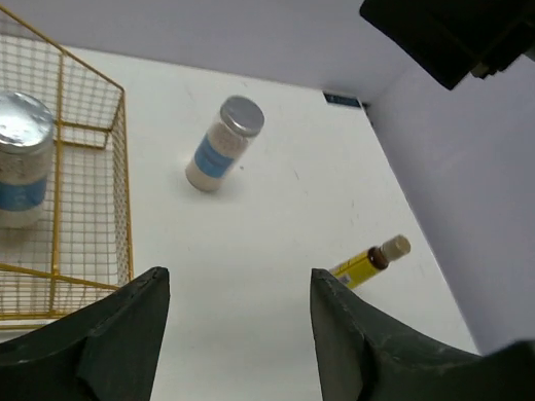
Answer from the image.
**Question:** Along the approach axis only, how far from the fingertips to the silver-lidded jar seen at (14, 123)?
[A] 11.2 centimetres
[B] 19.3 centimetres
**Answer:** [B] 19.3 centimetres

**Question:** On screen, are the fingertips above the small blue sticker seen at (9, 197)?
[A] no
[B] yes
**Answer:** [A] no

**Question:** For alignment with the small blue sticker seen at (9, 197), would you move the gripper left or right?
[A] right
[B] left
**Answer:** [B] left

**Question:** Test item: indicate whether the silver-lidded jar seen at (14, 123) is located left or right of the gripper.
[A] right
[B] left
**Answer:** [B] left

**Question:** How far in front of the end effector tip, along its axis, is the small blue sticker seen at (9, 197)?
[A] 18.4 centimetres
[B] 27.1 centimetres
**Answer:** [A] 18.4 centimetres

